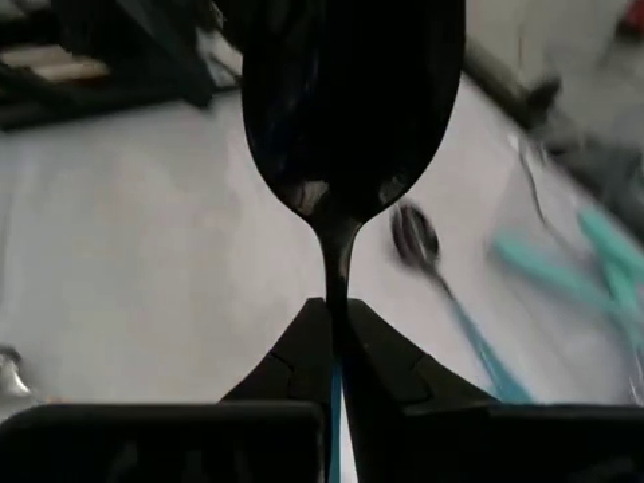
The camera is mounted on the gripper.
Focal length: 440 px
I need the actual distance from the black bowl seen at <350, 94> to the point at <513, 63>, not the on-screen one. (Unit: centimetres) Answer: 259.5
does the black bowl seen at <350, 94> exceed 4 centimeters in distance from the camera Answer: Yes
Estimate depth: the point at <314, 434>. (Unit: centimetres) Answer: 3.4
